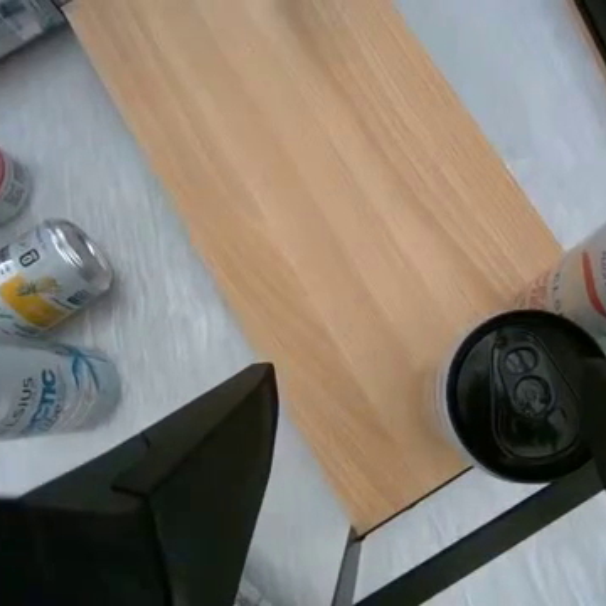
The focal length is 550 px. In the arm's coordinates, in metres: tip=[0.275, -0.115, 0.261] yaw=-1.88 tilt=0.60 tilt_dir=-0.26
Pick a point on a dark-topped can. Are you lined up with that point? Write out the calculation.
Dark-topped can: pixel (520, 396)
Going straight down, the gripper lands at: (402, 423)
Offset right in the image: about 0.034 m
Offset up in the image: about 0.005 m
Image right, in the arm's axes = (cos(yaw), sin(yaw)) = (cos(-1.88), sin(-1.88)) = (-0.304, -0.953)
Image up, in the arm's axes = (-sin(yaw), cos(yaw)) = (0.953, -0.304)
Move = offset right * image right + offset up * image up = 0.034 * (-0.304, -0.953) + 0.005 * (0.953, -0.304) = (-0.006, -0.034) m
Target = tip + move = (0.275, -0.115) + (-0.006, -0.034) = (0.269, -0.149) m
Length of the move = sqrt((-0.006)^2 + (-0.034)^2) = 0.035 m
Lined up (within 0.02 m)? 0.035 >= 0.02, so no
